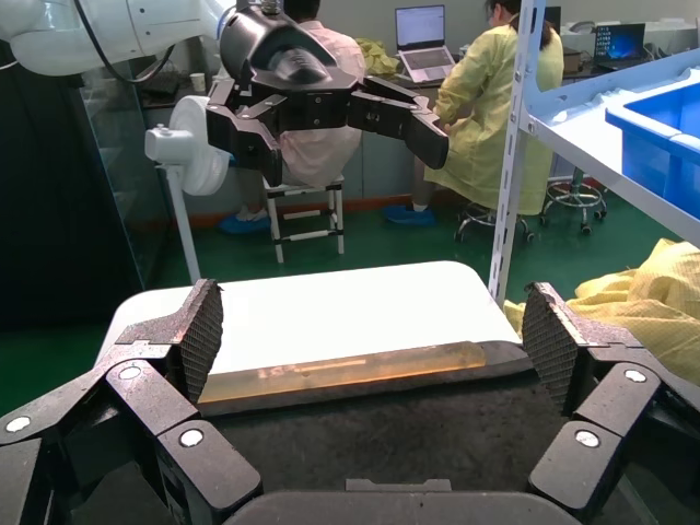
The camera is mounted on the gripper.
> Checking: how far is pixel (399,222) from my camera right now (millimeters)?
2589 millimeters
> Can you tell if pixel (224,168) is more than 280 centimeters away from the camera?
No
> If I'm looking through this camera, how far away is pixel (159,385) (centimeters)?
9.4 centimeters
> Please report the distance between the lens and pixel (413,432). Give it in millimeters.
504 millimeters
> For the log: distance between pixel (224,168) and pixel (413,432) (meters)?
1.314 meters
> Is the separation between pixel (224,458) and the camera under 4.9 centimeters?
No
